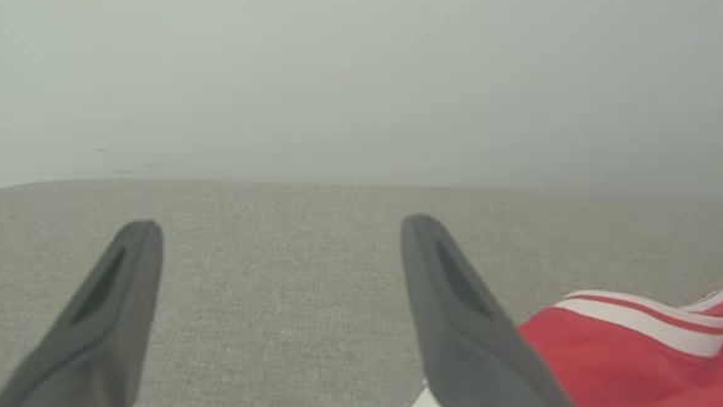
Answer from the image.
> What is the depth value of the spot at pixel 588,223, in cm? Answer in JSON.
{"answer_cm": 43.4}
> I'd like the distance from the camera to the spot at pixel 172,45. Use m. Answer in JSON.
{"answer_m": 0.631}
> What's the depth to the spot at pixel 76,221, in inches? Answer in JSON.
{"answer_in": 16.6}
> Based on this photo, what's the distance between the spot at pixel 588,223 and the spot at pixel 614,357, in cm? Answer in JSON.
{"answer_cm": 17.3}
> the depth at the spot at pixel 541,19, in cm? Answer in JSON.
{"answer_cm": 60.8}
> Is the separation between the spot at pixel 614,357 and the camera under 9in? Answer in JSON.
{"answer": false}
